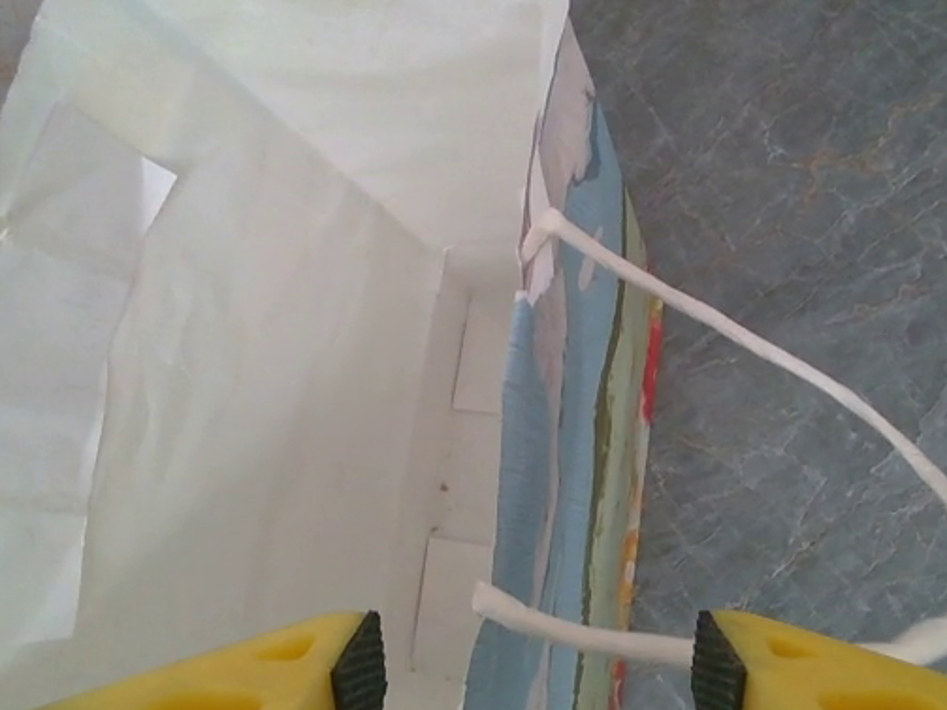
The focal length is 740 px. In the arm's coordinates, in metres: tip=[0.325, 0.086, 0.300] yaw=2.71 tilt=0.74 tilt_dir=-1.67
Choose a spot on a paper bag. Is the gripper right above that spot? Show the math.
Paper bag: pixel (245, 336)
Going straight down, the gripper lands at: (703, 572)
Gap right in the image ≈ -0.140 m
Gap up in the image ≈ 0.083 m
Image right, in the arm's axes = (cos(yaw), sin(yaw)) = (cos(2.71), sin(2.71)) = (-0.908, 0.418)
Image up, in the arm's axes = (-sin(yaw), cos(yaw)) = (-0.418, -0.908)
Move = gap right * image right + gap up * image up = -0.140 * (-0.908, 0.418) + 0.083 * (-0.418, -0.908) = (0.092, -0.134) m
Target = tip + move = (0.325, 0.086) + (0.092, -0.134) = (0.417, -0.048) m
Length of the move = sqrt(0.092^2 + (-0.134)^2) = 0.163 m
Lined up (within 0.02 m)? 0.163 >= 0.02, so no
